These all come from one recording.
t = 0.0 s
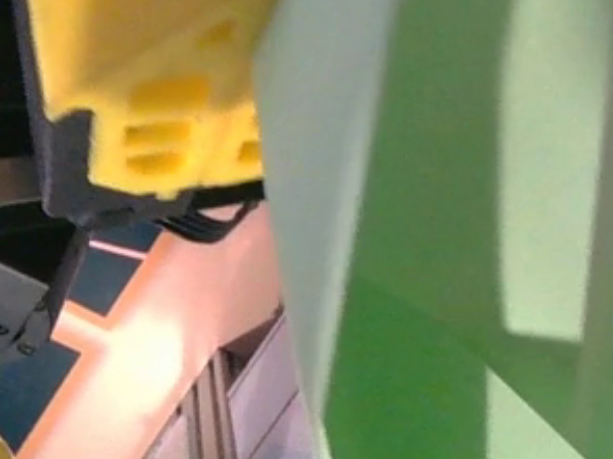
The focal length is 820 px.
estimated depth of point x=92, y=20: 97 millimetres.
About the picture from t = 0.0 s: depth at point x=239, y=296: 807 millimetres.
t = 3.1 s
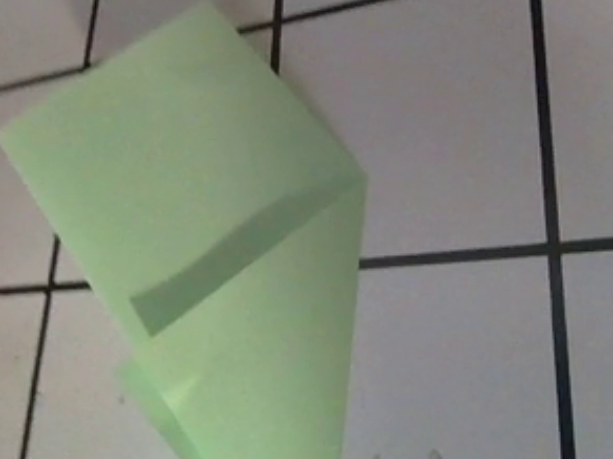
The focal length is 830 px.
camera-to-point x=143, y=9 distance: 359 millimetres.
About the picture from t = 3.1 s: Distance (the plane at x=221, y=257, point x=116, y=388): 67 millimetres.
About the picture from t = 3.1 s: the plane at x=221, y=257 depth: 285 millimetres.
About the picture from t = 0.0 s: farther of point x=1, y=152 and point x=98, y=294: Point x=98, y=294.
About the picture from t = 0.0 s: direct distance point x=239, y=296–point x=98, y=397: 170 millimetres.
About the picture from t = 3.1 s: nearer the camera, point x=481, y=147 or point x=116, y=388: Point x=481, y=147.
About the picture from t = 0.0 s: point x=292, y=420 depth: 613 millimetres.
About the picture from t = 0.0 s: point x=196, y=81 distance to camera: 105 millimetres.
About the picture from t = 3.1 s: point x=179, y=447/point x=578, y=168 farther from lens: Point x=179, y=447.
